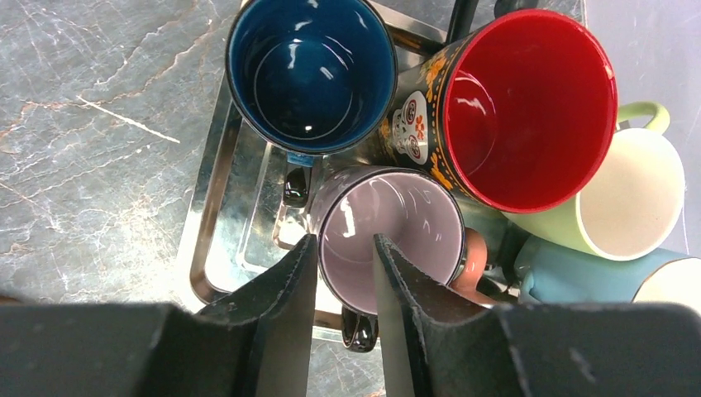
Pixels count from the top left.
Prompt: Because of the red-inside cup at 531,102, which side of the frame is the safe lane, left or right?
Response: left

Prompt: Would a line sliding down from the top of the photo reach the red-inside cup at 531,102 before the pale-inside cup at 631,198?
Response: yes

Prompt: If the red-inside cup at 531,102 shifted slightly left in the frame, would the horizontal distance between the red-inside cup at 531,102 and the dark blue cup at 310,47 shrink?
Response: yes

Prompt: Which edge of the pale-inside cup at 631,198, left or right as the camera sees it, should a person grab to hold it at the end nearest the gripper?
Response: left

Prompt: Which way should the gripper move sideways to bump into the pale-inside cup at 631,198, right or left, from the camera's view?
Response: right

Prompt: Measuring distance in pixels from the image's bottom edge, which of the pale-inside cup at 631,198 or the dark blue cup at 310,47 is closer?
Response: the pale-inside cup

